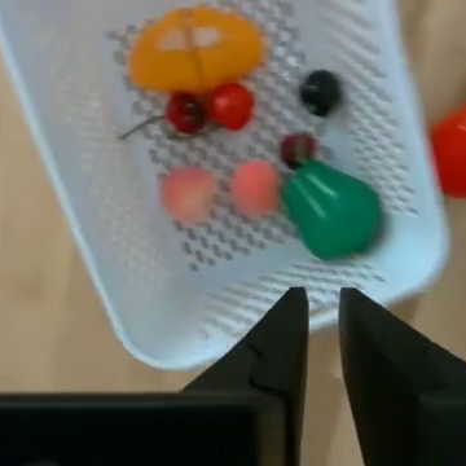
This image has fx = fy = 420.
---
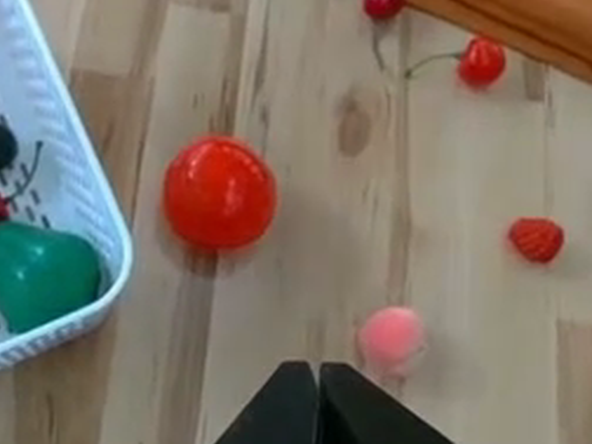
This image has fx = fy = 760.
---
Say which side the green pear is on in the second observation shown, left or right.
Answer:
left
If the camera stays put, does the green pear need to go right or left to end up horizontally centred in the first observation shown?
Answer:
left
